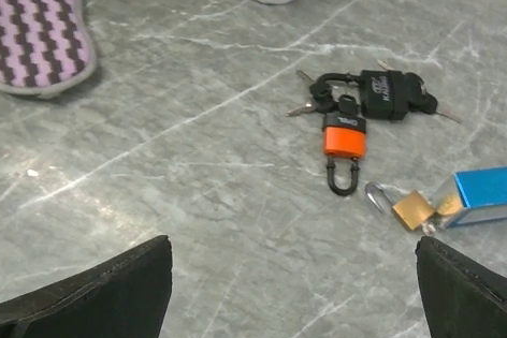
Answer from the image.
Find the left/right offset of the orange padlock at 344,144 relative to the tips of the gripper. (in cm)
4.0 cm right, approximately.
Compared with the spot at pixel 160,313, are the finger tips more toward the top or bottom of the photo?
The finger tips are nearer the top of the photo than the spot at pixel 160,313.
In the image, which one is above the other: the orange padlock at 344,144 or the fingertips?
The orange padlock at 344,144 appears above the fingertips in the image.
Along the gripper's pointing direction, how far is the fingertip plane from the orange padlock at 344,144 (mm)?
Looks like 235 mm.
